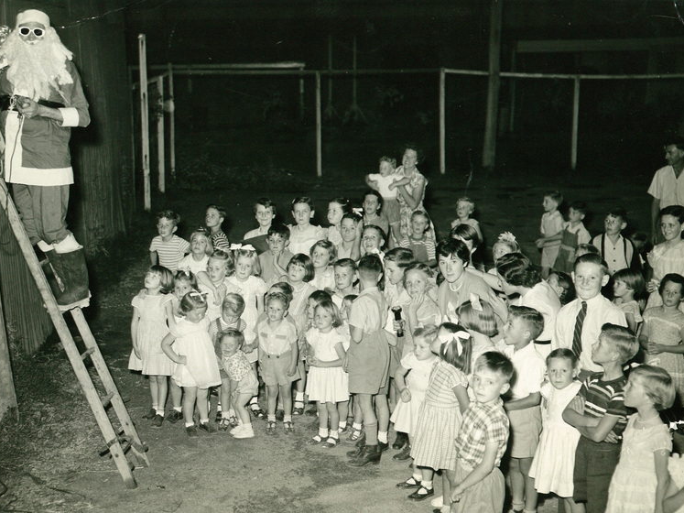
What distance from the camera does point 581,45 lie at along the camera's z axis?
2600 centimetres

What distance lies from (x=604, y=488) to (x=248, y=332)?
334 cm

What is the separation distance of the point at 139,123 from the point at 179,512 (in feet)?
34.0

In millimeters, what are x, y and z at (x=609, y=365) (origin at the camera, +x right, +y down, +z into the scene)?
(1617, 662, 4745)

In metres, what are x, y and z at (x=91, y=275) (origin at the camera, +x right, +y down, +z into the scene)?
(-3.44, 0.26, 10.72)

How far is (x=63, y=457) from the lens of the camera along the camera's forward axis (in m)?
6.26

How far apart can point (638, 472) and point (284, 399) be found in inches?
127

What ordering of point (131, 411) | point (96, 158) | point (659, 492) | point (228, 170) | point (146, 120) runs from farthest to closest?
point (228, 170), point (146, 120), point (96, 158), point (131, 411), point (659, 492)

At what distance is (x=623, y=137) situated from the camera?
2519cm

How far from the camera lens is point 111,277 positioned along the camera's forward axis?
10854 mm

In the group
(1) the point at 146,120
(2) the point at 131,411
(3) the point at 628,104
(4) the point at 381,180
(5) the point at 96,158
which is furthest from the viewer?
(3) the point at 628,104

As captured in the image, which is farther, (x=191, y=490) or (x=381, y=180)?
(x=381, y=180)

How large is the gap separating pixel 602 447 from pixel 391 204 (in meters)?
5.08

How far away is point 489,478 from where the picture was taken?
14.7 ft

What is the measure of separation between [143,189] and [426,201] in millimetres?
5452

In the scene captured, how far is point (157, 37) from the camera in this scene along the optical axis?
27.4m

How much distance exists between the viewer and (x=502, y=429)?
4.37 metres

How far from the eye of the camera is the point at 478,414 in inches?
174

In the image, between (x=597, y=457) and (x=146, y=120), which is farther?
(x=146, y=120)

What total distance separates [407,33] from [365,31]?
1476mm

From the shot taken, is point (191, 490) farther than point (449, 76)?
No

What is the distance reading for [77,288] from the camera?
5816 mm

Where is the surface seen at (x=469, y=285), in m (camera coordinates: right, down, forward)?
(0.98, 0.22, 6.06)
